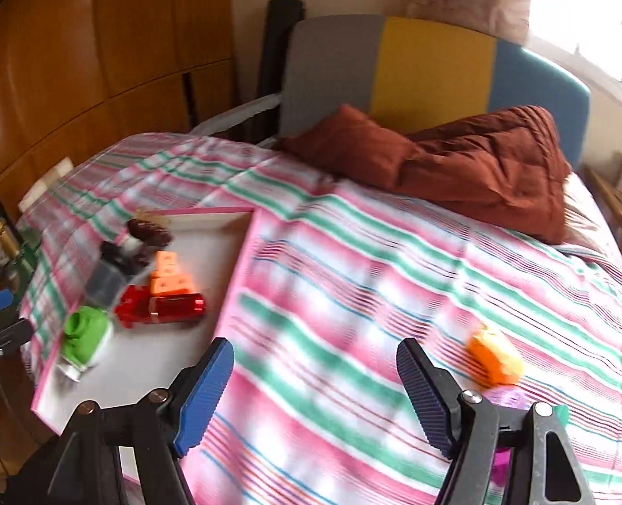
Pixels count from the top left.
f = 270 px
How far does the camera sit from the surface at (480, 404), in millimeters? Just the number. 62
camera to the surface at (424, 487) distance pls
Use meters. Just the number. 0.13
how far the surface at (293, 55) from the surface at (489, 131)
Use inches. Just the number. 31
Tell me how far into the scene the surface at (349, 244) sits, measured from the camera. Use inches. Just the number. 12
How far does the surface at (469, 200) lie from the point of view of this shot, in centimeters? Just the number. 34
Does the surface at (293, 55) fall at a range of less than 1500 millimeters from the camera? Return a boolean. True
